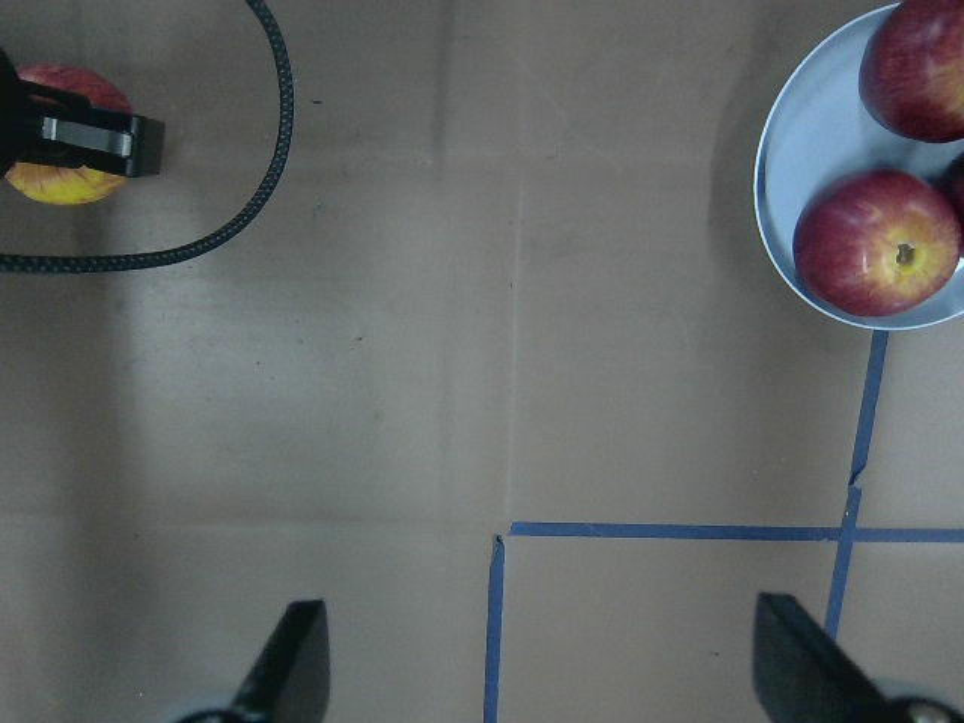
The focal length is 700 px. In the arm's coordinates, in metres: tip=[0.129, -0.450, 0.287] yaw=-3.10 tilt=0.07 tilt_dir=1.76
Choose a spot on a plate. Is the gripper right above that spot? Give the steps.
Plate: pixel (821, 136)
Going straight down, the gripper lands at: (502, 375)
Error right in the picture ≈ 0.187 m
Error up in the picture ≈ 0.140 m
Picture right, in the arm's axes = (cos(yaw), sin(yaw)) = (cos(-3.10), sin(-3.10)) = (-0.999, -0.042)
Picture up, in the arm's axes = (-sin(yaw), cos(yaw)) = (0.042, -0.999)
Move = error right * picture right + error up * picture up = 0.187 * (-0.999, -0.042) + 0.140 * (0.042, -0.999) = (-0.181, -0.148) m
New position = tip + move = (0.129, -0.450) + (-0.181, -0.148) = (-0.052, -0.598) m
Length of the move = sqrt((-0.181)^2 + (-0.148)^2) = 0.234 m
Lined up (within 0.02 m)? 0.234 >= 0.02, so no
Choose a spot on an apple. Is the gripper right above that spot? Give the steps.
Apple: pixel (878, 234)
Going straight down, the gripper lands at: (502, 375)
Error right in the picture ≈ 0.193 m
Error up in the picture ≈ 0.084 m
Picture right, in the arm's axes = (cos(yaw), sin(yaw)) = (cos(-3.10), sin(-3.10)) = (-0.999, -0.042)
Picture up, in the arm's axes = (-sin(yaw), cos(yaw)) = (0.042, -0.999)
Move = error right * picture right + error up * picture up = 0.193 * (-0.999, -0.042) + 0.084 * (0.042, -0.999) = (-0.189, -0.092) m
New position = tip + move = (0.129, -0.450) + (-0.189, -0.092) = (-0.060, -0.542) m
Length of the move = sqrt((-0.189)^2 + (-0.092)^2) = 0.210 m
Lined up (within 0.02 m)? 0.210 >= 0.02, so no
